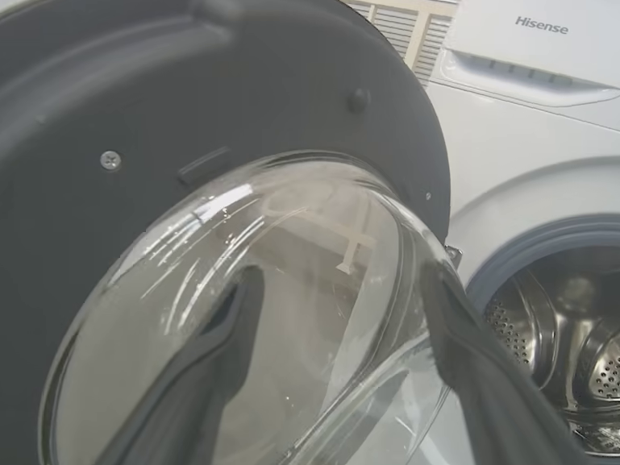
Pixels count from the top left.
Query: If I drew a straight line from the point at (551,106) to the point at (584,155), how long would it be, in cm? Return JSON.
Result: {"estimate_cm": 6.0}
Query: Checking: how far is the point at (609,43) from my camera right now, in cm? Return JSON.
Result: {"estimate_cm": 35.5}
Query: What depth does the camera see the point at (584,155) at, in cm? Return JSON.
Result: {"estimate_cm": 36.7}
